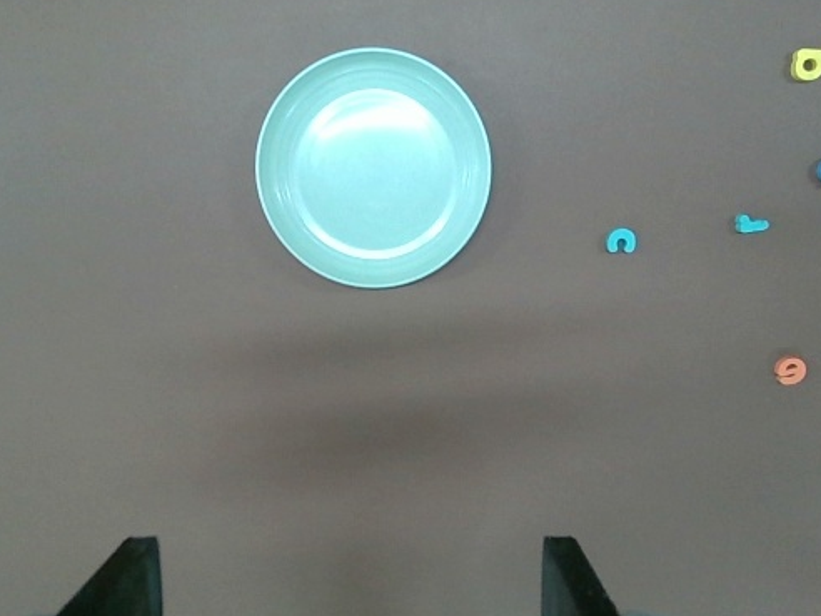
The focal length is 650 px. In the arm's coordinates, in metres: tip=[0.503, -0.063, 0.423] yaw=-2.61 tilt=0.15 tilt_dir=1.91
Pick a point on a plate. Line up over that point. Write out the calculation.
Plate: pixel (372, 156)
Going straight down, the gripper lands at: (395, 269)
Gap right in the picture ~ -0.019 m
Gap up in the picture ~ 0.097 m
Picture right, in the arm's axes = (cos(yaw), sin(yaw)) = (cos(-2.61), sin(-2.61)) = (-0.862, -0.507)
Picture up, in the arm's axes = (-sin(yaw), cos(yaw)) = (0.507, -0.862)
Move = gap right * picture right + gap up * picture up = -0.019 * (-0.862, -0.507) + 0.097 * (0.507, -0.862) = (0.066, -0.074) m
New position = tip + move = (0.503, -0.063) + (0.066, -0.074) = (0.569, -0.137) m
Length of the move = sqrt(0.066**2 + (-0.074)**2) = 0.099 m
Lined up before the move (within 0.02 m)? 0.099 >= 0.02, so no
